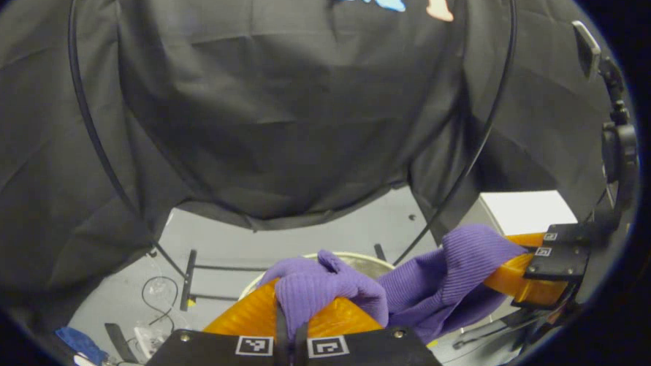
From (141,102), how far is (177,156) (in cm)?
30.9

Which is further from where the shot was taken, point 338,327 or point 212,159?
point 212,159

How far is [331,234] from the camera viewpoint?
3.820 feet

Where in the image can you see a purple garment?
(439, 275)

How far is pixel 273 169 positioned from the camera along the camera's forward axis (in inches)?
38.35

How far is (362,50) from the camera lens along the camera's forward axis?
0.636 meters

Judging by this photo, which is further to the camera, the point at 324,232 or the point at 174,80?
the point at 324,232

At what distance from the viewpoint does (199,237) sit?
1.050 meters

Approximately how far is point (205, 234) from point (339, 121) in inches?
35.65

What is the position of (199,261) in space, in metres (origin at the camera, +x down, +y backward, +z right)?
(0.461, -0.966, -0.595)

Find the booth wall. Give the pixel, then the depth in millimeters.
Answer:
(286,115), 785 millimeters

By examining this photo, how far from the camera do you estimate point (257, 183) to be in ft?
3.352

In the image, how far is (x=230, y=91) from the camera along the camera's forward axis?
2.244ft

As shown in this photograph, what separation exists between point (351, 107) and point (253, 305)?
81.4cm

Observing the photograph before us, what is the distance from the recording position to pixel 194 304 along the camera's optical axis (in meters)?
0.818

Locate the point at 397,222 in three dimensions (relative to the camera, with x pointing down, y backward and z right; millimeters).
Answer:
(255, -1259, 411)

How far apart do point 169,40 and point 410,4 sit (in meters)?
0.839

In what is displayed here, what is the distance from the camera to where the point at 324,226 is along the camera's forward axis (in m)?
1.198

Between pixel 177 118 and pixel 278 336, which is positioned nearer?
pixel 278 336
